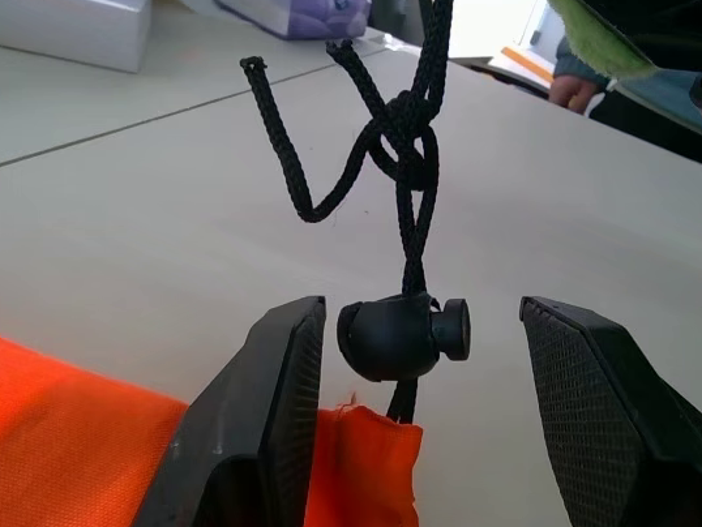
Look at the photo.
1. Could you figure out which of the spot at (255, 15) and the spot at (166, 121) is farther away?
The spot at (255, 15)
2. What's the range from the camera to the spot at (367, 355)?
9.3 centimeters
3. Quick one: depth of the spot at (398, 150)?
9.8 centimeters
